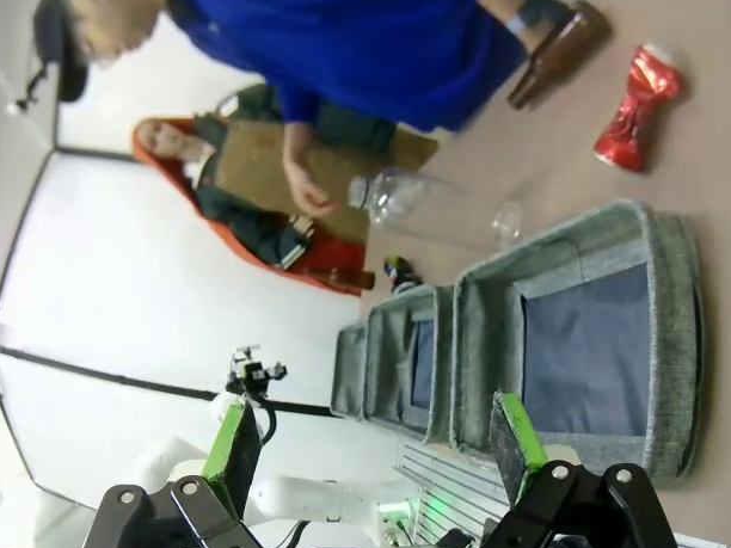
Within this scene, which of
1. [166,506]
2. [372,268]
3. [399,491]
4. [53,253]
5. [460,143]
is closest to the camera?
[166,506]

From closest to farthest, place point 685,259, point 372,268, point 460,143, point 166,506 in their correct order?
point 166,506 → point 685,259 → point 460,143 → point 372,268

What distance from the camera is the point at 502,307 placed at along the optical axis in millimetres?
524

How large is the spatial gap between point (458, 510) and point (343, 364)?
0.478 m

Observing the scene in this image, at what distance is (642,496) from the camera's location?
0.076m

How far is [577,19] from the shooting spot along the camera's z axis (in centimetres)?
40.3

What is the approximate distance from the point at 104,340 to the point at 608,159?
5.476ft

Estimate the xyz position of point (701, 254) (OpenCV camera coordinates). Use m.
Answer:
(0.274, -0.018, 0.278)

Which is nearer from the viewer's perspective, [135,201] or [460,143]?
[460,143]

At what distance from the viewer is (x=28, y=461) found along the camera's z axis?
4.590ft

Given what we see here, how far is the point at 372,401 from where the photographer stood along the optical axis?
0.789m

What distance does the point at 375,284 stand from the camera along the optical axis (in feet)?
3.880

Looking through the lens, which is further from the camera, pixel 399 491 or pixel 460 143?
pixel 399 491

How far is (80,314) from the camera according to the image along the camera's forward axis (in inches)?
55.60

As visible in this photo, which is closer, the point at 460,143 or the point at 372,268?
the point at 460,143

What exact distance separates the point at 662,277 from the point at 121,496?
324mm

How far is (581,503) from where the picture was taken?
0.277ft

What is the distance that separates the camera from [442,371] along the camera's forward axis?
1.766 ft

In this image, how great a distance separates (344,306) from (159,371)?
30.08 inches

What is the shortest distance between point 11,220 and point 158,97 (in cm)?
79.3

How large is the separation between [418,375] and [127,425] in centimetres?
132.4

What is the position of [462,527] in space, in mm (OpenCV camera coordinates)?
(199, 512, 760)

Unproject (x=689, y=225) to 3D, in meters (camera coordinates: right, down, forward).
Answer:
(0.274, -0.043, 0.292)
